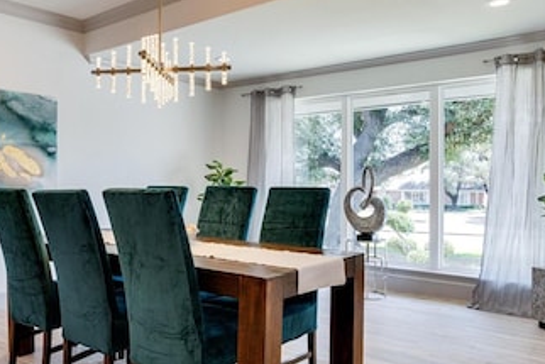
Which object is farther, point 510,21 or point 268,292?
point 510,21

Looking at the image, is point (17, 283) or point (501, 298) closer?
point (17, 283)

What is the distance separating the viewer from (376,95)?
5870 mm

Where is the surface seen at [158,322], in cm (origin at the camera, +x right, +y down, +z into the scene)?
(-50, 61, 208)

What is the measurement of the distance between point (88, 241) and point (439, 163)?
13.7ft

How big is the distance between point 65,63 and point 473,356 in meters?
4.08

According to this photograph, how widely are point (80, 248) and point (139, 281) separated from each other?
1.29 ft

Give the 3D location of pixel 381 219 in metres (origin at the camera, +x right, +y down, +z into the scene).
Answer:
(1.03, 0.38, 5.30)

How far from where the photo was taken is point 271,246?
9.75ft

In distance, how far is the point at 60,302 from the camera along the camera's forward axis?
97.4 inches

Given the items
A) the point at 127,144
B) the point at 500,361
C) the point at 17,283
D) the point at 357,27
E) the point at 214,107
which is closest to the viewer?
the point at 17,283

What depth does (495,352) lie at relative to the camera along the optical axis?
369 centimetres

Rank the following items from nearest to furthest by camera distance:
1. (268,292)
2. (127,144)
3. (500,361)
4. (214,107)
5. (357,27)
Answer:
1. (268,292)
2. (500,361)
3. (357,27)
4. (127,144)
5. (214,107)

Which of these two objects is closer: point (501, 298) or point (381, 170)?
point (501, 298)

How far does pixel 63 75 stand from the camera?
446cm

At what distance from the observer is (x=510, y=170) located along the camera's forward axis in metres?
4.97

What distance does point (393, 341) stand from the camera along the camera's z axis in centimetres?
381

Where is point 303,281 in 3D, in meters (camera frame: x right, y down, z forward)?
(0.12, 0.43, 2.22)

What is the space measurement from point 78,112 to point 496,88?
12.8ft

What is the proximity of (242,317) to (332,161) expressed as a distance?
14.0 feet

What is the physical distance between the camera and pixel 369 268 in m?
5.62

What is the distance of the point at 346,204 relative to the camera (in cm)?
546

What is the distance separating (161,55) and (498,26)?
3093mm
